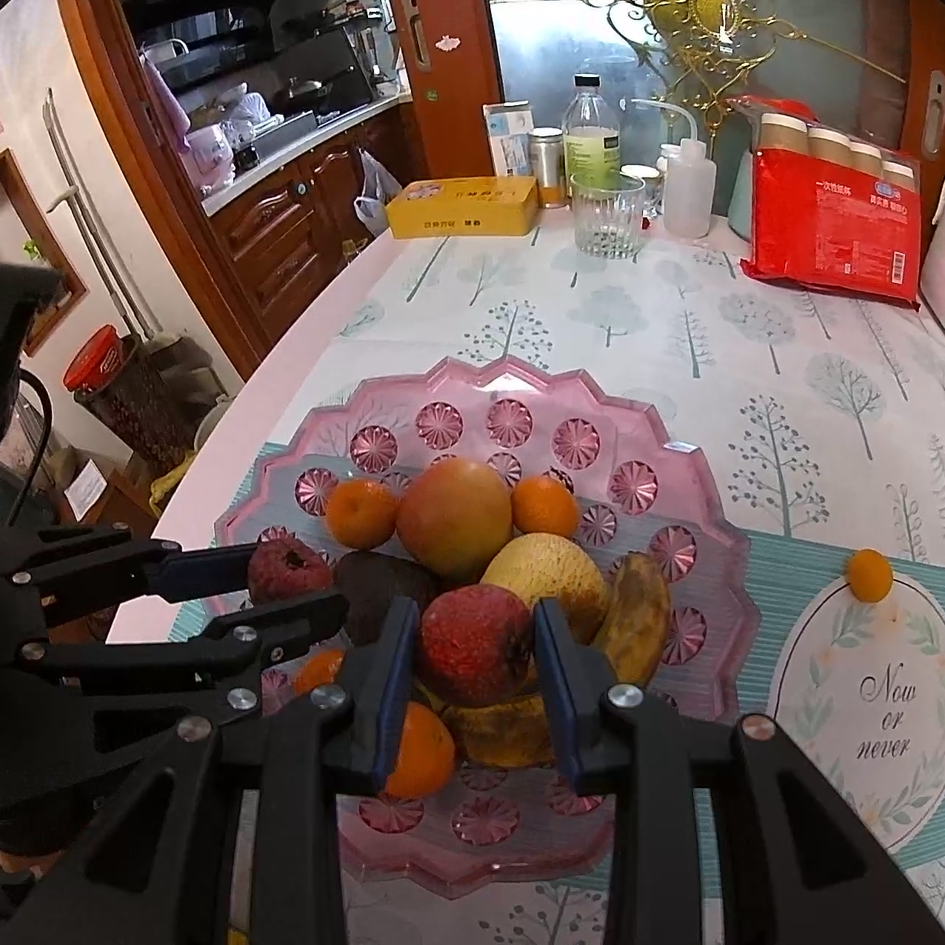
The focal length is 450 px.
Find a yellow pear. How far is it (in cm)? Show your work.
Pixel: (551, 575)
Opposite edges: (504, 548), (607, 610)
Apparent span = sqrt((607 - 504)^2 + (610 - 548)^2) = 120 px
Real span: about 5.5 cm
Depth = focal length * real span / apparent span = 450 * 5.5 / 120 = 20.6 cm
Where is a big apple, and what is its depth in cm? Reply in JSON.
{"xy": [455, 516], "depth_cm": 21.7}
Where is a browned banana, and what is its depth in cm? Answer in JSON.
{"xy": [640, 620], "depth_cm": 18.2}
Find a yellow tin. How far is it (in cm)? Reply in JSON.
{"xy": [462, 205], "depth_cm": 46.9}
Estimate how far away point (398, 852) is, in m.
0.139
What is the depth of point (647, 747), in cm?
6.1
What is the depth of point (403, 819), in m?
0.159
